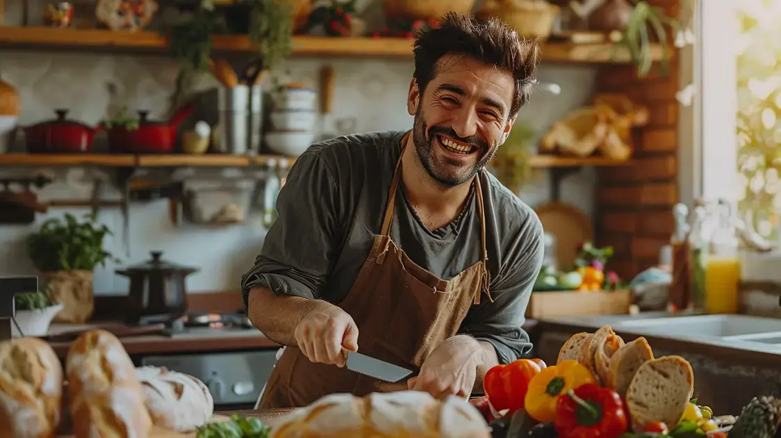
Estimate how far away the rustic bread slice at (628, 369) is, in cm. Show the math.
Endpoints: (646, 339), (609, 387)
True size ≈ 9.1 cm
Apparent size = √((646 - 609)² + (387 - 339)²) = 61 px
Focal length ≈ 940 px
Distance = focal length × true size / apparent size = 940 × 9.1 / 61 = 140.2 cm
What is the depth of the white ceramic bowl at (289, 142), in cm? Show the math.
Endpoints: (264, 140), (313, 140)
True size ≈ 20.3 cm
Apparent size = 313 - 264 = 49 px
Distance = focal length × true size / apparent size = 940 × 20.3 / 49 = 389.4 cm
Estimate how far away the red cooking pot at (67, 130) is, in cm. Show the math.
Endpoints: (23, 128), (103, 128)
True size ≈ 30.9 cm
Apparent size = 103 - 23 = 80 px
Distance = focal length × true size / apparent size = 940 × 30.9 / 80 = 363.1 cm
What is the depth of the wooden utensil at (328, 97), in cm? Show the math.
Endpoints: (327, 64), (327, 138)
True size ≈ 32.5 cm
Apparent size = 138 - 64 = 74 px
Distance = focal length × true size / apparent size = 940 × 32.5 / 74 = 412.8 cm
